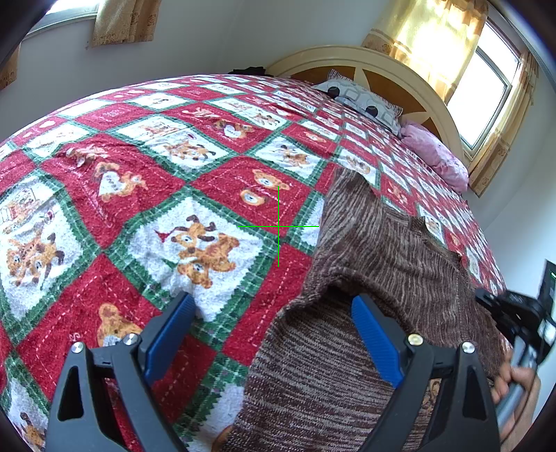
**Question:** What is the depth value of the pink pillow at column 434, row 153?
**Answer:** 93.7 centimeters from the camera.

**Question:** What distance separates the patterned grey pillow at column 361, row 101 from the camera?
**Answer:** Depth: 103.8 centimeters.

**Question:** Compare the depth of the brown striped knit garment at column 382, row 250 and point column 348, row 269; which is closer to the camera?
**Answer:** Pretty sure it's point column 348, row 269.

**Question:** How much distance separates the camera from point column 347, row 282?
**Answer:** Maybe 12.6 centimeters.

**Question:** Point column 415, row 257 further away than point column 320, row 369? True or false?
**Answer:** True.

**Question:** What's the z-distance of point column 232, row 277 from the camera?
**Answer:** Looks like 12.7 centimeters.

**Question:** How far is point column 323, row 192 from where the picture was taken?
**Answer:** Roughly 23.3 centimeters.

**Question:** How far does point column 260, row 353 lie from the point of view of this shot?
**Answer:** Somewhere near 9.9 centimeters.

